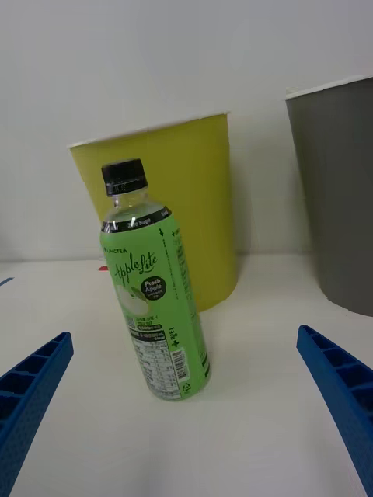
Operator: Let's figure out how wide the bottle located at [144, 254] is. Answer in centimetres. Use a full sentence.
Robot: The bottle located at [144, 254] is approximately 5.7 cm in width.
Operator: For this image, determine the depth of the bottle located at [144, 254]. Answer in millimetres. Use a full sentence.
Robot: Seen from the camera, the bottle located at [144, 254] lies at a depth of 214 mm.
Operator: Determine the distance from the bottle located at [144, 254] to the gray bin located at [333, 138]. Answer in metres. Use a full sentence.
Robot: The Euclidean distance from the bottle located at [144, 254] to the gray bin located at [333, 138] measures 0.193 m.
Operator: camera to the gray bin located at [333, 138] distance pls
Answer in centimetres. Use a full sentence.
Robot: In this image, the depth of the gray bin located at [333, 138] is roughly 26.3 cm.
